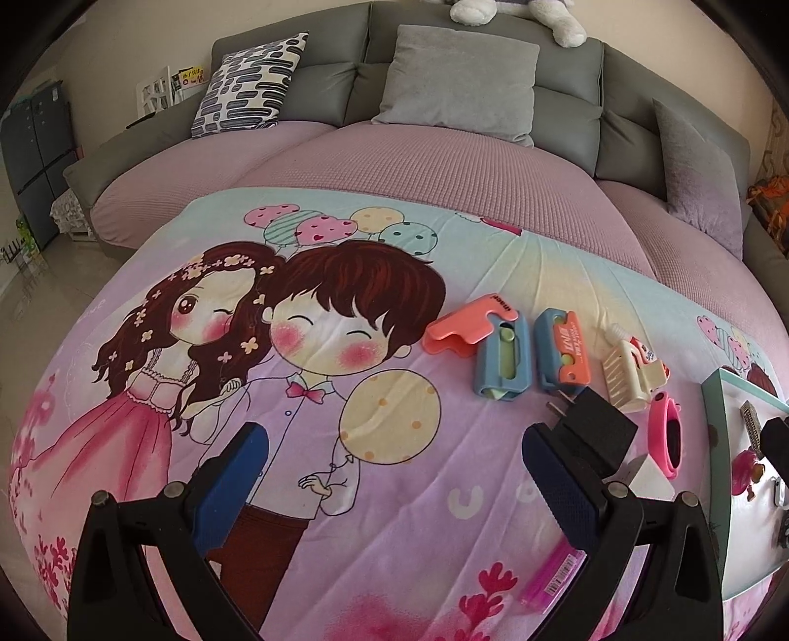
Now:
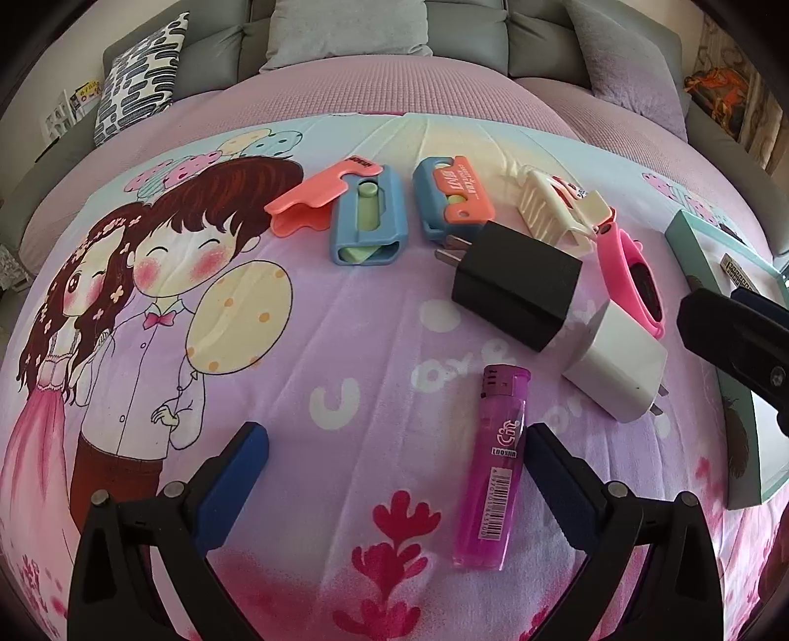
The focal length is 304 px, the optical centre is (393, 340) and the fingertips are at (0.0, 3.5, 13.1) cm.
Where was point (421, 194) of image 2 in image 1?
[541, 344]
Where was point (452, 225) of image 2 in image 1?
[562, 384]
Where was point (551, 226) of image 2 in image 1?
[624, 391]
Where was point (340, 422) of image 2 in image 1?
[468, 514]
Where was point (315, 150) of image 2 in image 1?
[451, 260]
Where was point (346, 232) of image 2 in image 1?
[492, 376]
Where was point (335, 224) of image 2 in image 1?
[482, 363]
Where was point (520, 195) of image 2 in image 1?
[606, 352]
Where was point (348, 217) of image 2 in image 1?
[493, 360]
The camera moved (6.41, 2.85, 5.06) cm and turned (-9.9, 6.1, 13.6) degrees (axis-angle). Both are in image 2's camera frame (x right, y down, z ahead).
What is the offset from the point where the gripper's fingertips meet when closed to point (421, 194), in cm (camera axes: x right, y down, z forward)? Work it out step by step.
Match in image 1: (541, 344)
Lens distortion: too large to triangulate
Depth by eye ~ 15.7 cm
Right of the camera ~ 1.6 cm
Down from the camera ~ -8.2 cm
Offset = (right, down, depth) - fingertips = (1.6, -8.2, 15.7) - (0.0, 3.5, 13.1) = (1.6, -11.7, 2.6) cm
Is that point where the fingertips would close? no
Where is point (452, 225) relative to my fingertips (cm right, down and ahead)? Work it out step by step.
Match in image 1: (562, 384)
Lens distortion: too large to triangulate
Depth by eye ~ 13.8 cm
Right of the camera ~ 2.9 cm
Down from the camera ~ -5.6 cm
Offset = (right, down, depth) - fingertips = (2.9, -5.6, 13.8) - (0.0, 3.5, 13.1) = (2.9, -9.1, 0.7) cm
Is that point where the fingertips would close? no
